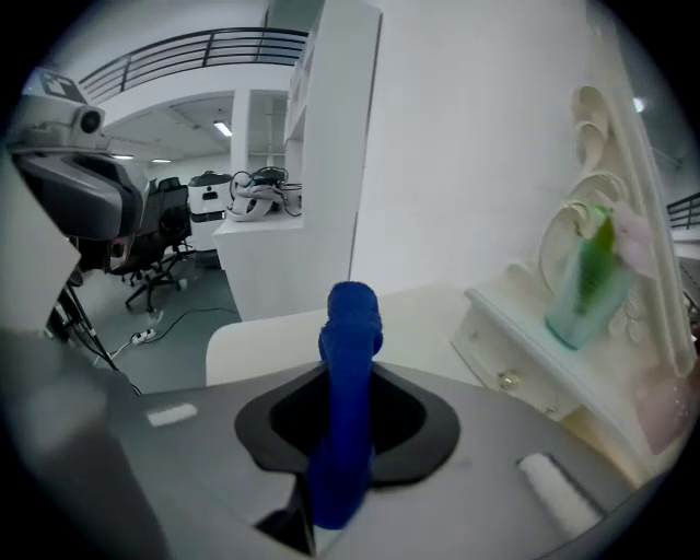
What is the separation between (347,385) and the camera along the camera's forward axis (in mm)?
78

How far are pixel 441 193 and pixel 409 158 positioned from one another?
0.163m

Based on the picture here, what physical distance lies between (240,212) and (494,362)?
0.915 m

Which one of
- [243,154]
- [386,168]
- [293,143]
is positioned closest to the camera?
[386,168]

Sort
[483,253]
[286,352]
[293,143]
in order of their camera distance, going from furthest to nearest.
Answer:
[293,143]
[483,253]
[286,352]

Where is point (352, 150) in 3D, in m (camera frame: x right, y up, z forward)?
(0.006, 0.519, 0.566)

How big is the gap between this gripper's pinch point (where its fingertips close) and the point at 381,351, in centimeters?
10.6

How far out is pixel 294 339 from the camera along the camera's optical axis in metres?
0.194

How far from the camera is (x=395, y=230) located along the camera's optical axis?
0.514m

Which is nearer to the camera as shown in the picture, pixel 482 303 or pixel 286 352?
pixel 482 303

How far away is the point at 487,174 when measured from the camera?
23.2cm

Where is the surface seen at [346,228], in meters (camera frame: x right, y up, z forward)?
(-0.023, 0.234, 0.732)

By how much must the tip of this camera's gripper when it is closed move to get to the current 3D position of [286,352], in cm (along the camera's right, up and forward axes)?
(-6.9, -3.3, 7.1)

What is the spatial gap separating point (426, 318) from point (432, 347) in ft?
0.191

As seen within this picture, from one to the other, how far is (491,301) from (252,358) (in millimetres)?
278

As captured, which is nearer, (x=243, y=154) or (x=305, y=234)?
(x=305, y=234)

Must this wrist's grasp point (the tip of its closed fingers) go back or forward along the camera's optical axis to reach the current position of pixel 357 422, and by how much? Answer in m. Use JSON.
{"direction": "back", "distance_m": 0.036}

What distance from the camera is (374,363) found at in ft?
0.299

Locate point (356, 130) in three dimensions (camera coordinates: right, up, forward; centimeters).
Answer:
(1.9, 59.1, 52.6)

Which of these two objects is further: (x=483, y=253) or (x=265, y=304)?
(x=265, y=304)

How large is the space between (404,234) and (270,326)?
435 millimetres

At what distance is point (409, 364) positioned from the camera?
0.181 metres

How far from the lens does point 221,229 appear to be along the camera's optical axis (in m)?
0.573

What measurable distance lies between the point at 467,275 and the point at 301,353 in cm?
35.1

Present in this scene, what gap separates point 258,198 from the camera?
2.224 ft

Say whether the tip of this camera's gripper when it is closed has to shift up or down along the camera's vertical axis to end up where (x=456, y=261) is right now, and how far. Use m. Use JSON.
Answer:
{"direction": "up", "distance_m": 0.093}

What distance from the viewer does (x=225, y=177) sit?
1.350 meters
